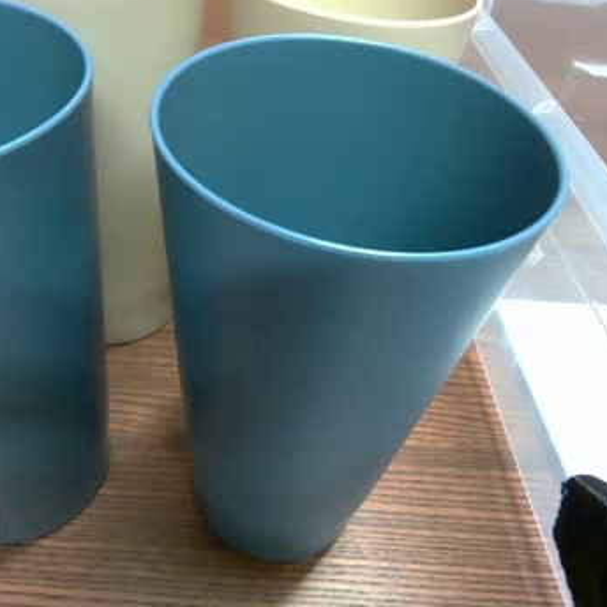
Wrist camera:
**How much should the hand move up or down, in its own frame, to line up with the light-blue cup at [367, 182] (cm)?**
up: 2.4

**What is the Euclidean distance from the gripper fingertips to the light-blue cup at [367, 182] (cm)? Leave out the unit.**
11.1

